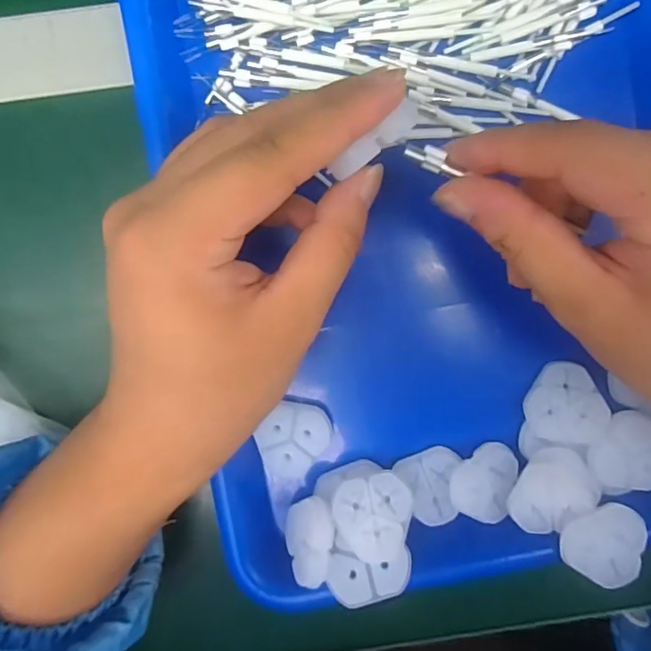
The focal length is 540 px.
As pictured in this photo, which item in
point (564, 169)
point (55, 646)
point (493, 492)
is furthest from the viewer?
point (493, 492)

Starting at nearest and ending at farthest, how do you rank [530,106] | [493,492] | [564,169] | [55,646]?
1. [564,169]
2. [55,646]
3. [530,106]
4. [493,492]

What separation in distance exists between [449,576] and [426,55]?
249 millimetres

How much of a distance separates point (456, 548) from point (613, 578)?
0.069m

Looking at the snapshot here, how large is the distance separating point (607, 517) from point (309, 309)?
0.565ft

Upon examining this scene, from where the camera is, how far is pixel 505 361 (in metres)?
0.358

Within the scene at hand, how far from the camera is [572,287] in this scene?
17.1cm

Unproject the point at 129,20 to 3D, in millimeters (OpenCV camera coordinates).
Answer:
(-86, -134, 225)

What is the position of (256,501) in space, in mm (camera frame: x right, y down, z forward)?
(-32, 82, 273)

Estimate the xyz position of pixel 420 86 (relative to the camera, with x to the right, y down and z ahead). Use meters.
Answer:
(0.045, -0.114, 0.241)

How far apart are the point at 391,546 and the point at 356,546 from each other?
1.6 centimetres

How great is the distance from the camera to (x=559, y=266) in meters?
0.170

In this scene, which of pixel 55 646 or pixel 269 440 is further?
pixel 269 440

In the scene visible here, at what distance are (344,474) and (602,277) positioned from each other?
0.156 m

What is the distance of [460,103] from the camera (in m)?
0.244

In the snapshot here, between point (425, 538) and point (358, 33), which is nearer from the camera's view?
point (358, 33)

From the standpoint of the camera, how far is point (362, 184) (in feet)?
0.591

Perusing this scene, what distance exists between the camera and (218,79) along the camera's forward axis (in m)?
0.243

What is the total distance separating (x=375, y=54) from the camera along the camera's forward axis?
23.9 cm

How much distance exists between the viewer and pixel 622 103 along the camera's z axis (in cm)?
25.0

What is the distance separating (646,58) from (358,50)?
13.7 cm

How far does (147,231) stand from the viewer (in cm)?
15.3

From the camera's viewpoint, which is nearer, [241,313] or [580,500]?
[241,313]
